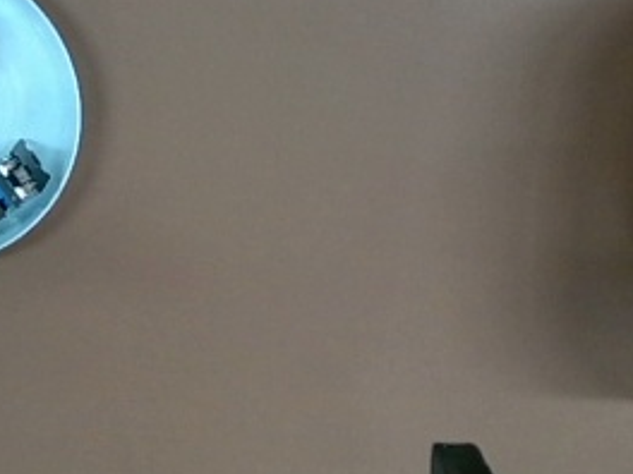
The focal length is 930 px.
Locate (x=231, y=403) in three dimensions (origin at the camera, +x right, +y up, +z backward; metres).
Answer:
(-0.054, -0.103, -0.596)

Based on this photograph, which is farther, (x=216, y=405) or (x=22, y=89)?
(x=216, y=405)

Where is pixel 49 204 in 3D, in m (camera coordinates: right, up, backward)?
(-0.155, 0.018, -0.528)

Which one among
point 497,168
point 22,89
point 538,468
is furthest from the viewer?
point 538,468

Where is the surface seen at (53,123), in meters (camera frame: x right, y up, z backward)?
(-0.154, 0.066, -0.529)

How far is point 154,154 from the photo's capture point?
0.545 m

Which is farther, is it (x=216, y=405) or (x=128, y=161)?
(x=216, y=405)

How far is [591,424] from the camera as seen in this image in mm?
621

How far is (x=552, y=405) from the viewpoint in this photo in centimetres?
61.5

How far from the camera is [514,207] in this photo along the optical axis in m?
0.575

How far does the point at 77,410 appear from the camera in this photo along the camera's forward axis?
0.589 meters

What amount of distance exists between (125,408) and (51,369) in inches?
2.06

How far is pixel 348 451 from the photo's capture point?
0.612 m

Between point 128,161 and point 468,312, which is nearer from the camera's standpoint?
point 128,161

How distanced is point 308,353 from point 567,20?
0.829ft

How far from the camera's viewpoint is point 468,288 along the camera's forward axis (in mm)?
588

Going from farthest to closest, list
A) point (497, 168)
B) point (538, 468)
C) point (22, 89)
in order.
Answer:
point (538, 468)
point (497, 168)
point (22, 89)

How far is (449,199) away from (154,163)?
0.583 ft

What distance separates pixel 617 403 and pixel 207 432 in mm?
257

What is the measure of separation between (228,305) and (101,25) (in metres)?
0.186

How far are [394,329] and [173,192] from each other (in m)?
0.160

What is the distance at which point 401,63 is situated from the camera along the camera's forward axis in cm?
54.3

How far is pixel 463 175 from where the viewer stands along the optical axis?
56.6cm
